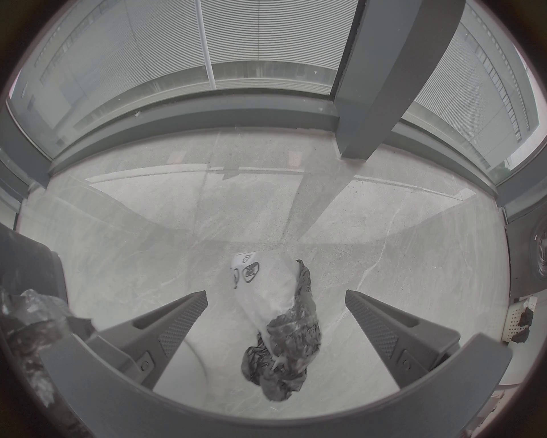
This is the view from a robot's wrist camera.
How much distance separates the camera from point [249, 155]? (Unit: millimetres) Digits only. 267
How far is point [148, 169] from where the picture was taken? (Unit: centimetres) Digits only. 25.1
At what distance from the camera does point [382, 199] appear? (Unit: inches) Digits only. 9.9
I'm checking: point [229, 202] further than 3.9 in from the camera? Yes
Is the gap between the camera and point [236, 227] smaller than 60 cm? Yes
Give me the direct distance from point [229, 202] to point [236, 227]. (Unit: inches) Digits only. 1.7
